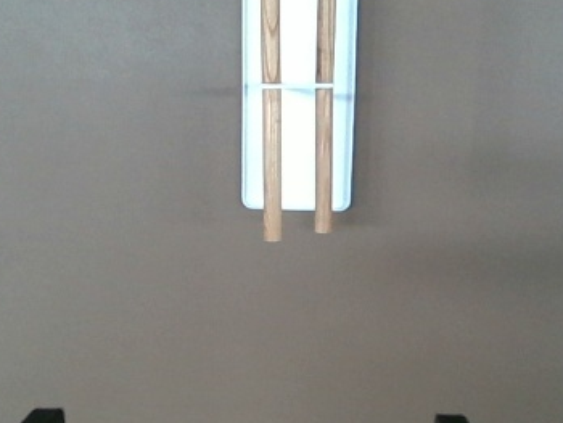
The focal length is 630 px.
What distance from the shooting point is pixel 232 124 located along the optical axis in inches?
23.92

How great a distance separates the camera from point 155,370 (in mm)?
666

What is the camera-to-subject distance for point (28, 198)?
637 mm

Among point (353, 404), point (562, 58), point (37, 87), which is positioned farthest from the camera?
point (353, 404)

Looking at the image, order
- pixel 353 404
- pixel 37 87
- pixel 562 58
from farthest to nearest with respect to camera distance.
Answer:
pixel 353 404, pixel 37 87, pixel 562 58

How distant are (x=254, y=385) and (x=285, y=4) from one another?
385 mm

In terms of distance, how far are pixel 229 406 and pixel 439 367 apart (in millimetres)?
227

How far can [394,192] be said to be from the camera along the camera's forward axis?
61.0 centimetres

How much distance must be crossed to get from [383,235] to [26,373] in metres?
0.412

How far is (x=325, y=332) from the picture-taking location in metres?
0.644

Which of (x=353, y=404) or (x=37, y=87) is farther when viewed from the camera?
(x=353, y=404)

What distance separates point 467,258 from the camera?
61.8cm

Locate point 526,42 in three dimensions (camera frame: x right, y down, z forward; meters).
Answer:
(0.228, -0.157, 0.573)

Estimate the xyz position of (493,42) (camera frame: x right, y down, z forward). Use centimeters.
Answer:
(19.7, -15.7, 57.6)

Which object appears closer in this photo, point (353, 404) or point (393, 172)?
point (393, 172)

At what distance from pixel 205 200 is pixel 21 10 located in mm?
252

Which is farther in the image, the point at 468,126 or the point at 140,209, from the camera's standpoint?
the point at 140,209

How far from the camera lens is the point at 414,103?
0.592m

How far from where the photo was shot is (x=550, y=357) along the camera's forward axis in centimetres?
63.3

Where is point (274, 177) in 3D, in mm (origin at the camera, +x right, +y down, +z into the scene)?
(-5, -26, 485)

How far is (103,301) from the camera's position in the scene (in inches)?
25.75

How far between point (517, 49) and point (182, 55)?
31.4 cm

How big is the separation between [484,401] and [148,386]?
35.7 cm
